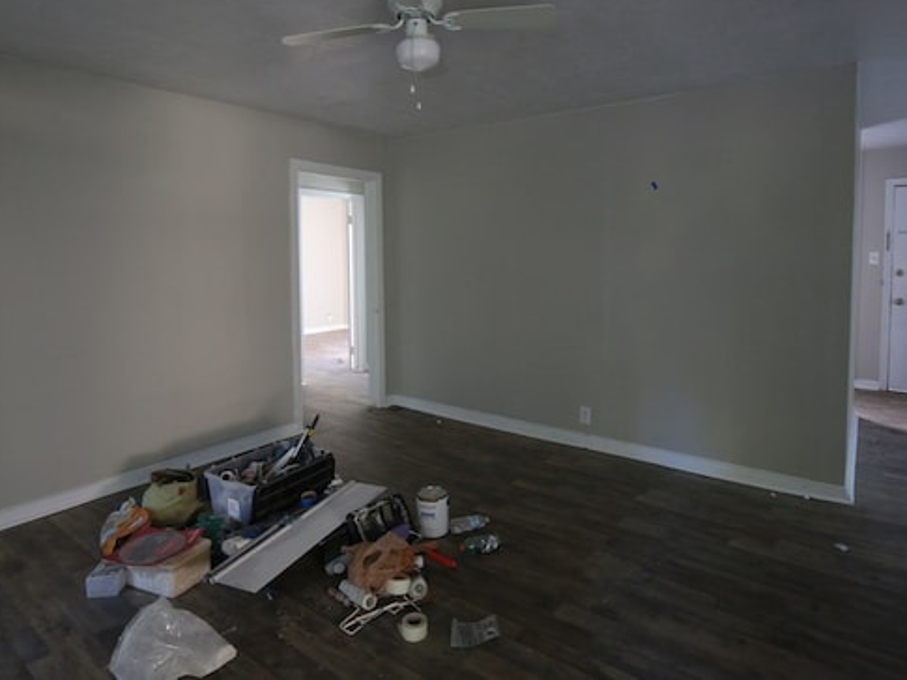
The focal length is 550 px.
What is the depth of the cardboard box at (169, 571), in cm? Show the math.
Endpoints: (126, 582), (210, 549)
Actual span ~ 38.8 cm
Apparent span = sqrt((210 - 126)**2 + (582 - 549)**2) = 90 px
Depth = focal length * actual span / apparent span = 550 * 38.8 / 90 = 237.1 cm
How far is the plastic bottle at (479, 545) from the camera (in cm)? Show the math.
Endpoints: (462, 547), (500, 542)
Actual span ~ 18.8 cm
Apparent span = sqrt((500 - 462)**2 + (547 - 542)**2) = 38 px
Depth = focal length * actual span / apparent span = 550 * 18.8 / 38 = 272.1 cm
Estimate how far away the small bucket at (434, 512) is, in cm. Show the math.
Endpoints: (432, 484), (432, 539)
Actual span ~ 27.4 cm
Apparent span = 539 - 484 = 55 px
Depth = focal length * actual span / apparent span = 550 * 27.4 / 55 = 274.0 cm
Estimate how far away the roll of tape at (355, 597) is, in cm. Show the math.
Endpoints: (337, 587), (375, 606)
Actual span ~ 17.5 cm
Apparent span = sqrt((375 - 337)**2 + (606 - 587)**2) = 42 px
Depth = focal length * actual span / apparent span = 550 * 17.5 / 42 = 229.2 cm
